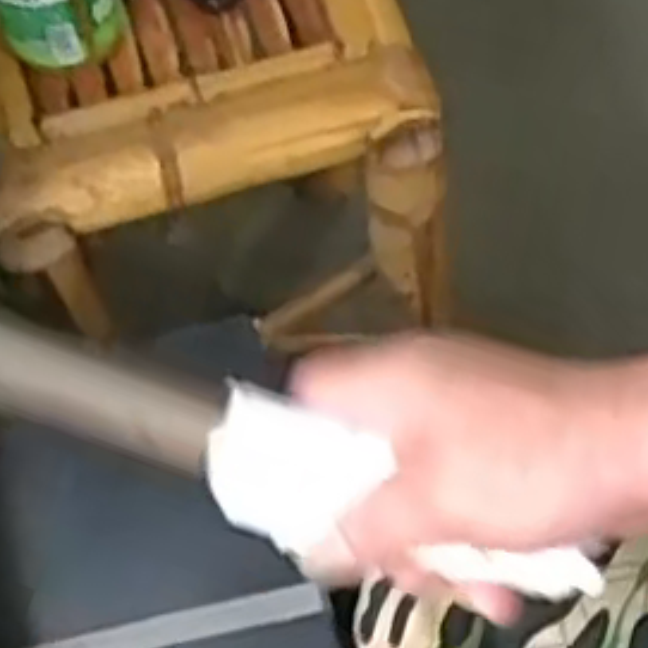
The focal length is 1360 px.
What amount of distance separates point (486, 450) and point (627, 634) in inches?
8.13

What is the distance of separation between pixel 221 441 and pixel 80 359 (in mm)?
55

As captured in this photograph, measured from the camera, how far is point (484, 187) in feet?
4.99

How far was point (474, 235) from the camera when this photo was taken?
5.013 feet

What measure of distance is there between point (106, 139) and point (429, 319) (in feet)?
1.05

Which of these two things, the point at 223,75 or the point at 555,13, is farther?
the point at 555,13

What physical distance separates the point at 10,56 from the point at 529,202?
82.0 centimetres

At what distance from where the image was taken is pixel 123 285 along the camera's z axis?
1.33m

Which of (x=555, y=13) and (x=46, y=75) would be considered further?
(x=555, y=13)

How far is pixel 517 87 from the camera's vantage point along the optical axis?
1.49 m

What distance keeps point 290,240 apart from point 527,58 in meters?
0.34

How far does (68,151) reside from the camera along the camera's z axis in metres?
0.78

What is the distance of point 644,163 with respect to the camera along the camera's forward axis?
149.8 centimetres

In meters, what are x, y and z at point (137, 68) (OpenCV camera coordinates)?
(-0.112, -0.154, 0.852)

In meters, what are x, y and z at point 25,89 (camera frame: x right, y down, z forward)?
(-0.170, -0.133, 0.810)

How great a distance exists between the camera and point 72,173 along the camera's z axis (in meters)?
0.77

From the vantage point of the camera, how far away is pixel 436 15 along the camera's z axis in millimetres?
1480

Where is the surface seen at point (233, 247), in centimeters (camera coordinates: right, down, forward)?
(-8.8, -7.4, 136.0)

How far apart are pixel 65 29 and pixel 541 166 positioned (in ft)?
2.70

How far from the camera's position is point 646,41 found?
1463 mm
